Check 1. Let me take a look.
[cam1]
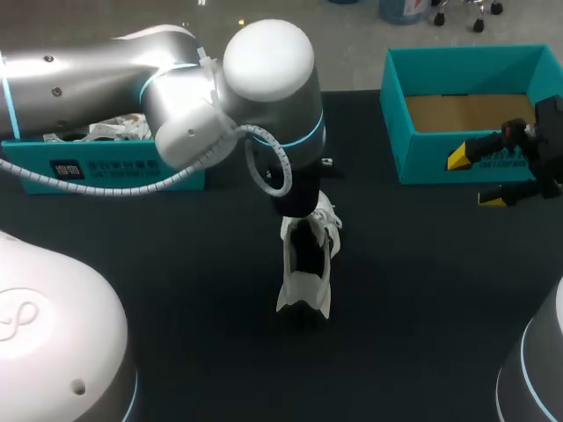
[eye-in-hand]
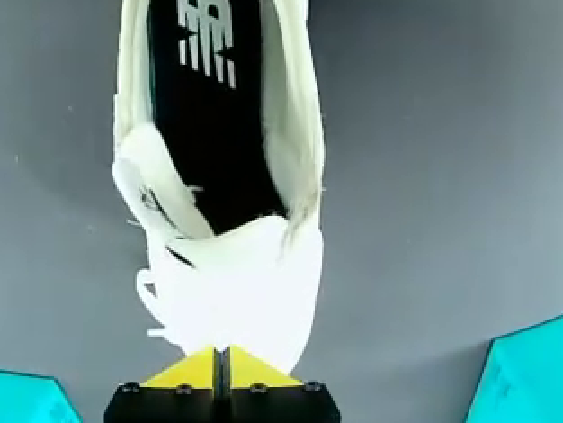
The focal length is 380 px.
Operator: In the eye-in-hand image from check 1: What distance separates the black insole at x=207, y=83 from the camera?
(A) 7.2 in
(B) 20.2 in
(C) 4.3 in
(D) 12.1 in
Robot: A
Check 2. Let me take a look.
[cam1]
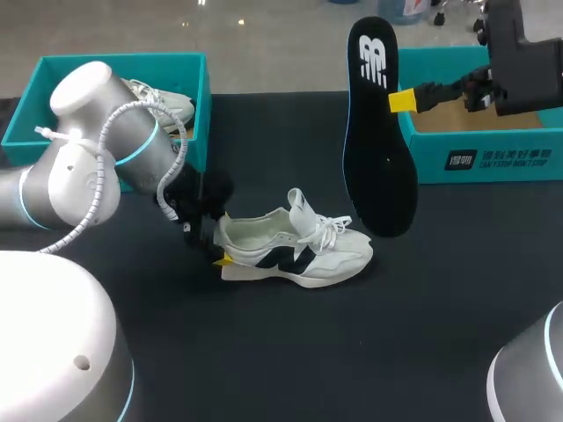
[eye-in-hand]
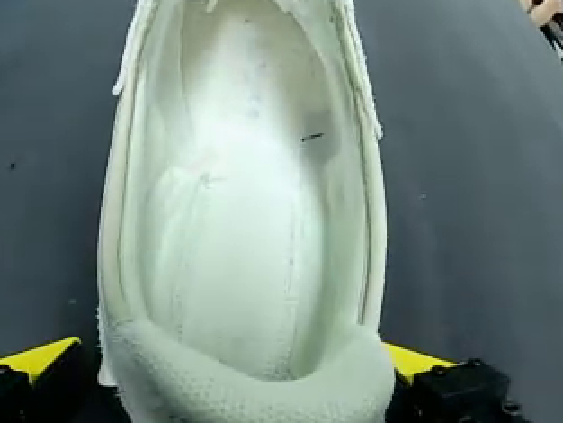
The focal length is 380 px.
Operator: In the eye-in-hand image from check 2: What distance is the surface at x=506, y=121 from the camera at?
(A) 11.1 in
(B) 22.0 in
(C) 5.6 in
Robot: A
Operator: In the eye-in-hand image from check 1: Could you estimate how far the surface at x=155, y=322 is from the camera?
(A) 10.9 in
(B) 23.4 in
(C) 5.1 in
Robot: A
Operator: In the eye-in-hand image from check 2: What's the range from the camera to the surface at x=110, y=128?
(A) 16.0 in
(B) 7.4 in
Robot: B
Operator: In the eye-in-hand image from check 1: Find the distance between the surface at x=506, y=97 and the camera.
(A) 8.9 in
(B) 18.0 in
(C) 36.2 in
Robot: A
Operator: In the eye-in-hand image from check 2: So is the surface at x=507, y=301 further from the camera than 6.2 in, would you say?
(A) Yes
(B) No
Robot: A
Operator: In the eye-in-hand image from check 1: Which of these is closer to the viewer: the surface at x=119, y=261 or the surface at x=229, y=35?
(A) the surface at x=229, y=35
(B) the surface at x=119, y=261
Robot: A
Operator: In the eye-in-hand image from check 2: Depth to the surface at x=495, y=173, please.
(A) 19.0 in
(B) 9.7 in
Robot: B
